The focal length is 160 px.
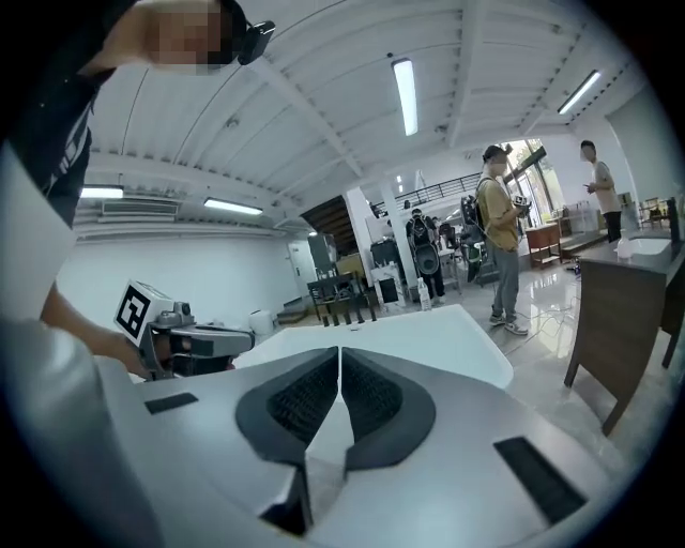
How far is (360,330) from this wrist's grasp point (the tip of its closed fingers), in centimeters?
103.6

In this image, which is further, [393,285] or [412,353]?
[393,285]

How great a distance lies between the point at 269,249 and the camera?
4680 millimetres

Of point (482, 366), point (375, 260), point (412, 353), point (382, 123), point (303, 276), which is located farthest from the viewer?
point (303, 276)

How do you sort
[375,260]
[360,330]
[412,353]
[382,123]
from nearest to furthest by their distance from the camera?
[412,353], [360,330], [382,123], [375,260]

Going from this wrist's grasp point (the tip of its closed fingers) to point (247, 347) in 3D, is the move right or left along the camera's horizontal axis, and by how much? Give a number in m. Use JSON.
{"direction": "left", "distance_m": 0.117}

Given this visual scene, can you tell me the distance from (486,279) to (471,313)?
134.2 centimetres

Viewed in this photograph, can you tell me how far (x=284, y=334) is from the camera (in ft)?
4.439

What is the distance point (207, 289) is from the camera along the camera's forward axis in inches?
113.70

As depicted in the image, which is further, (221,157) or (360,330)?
(221,157)

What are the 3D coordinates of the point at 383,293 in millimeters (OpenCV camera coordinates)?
(723, 387, 2819)

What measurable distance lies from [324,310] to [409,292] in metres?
1.941

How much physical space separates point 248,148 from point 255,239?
2.933m

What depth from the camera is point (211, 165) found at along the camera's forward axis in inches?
67.35

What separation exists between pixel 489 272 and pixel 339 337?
3.211 meters

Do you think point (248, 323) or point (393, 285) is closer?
point (393, 285)

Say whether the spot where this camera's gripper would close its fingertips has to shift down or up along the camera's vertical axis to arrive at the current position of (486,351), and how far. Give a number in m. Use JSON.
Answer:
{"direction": "down", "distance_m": 0.254}

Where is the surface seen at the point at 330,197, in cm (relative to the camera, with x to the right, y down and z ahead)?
(-29.4, -171.2, 351.6)

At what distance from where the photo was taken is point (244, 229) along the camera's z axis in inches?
142.87

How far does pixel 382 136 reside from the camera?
2.181 m

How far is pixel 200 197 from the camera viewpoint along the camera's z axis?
2.248m

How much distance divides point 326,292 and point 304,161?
2.700 meters

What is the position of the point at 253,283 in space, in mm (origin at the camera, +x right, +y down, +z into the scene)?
(-2400, 294, 4005)

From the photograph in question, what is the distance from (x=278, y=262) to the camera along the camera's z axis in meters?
4.952

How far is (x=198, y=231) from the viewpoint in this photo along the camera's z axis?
2.627 metres

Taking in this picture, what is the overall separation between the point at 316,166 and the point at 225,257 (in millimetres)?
2943

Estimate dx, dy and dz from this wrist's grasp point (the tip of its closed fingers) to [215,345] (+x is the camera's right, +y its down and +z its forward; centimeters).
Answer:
(-14.7, 3.6, 5.0)
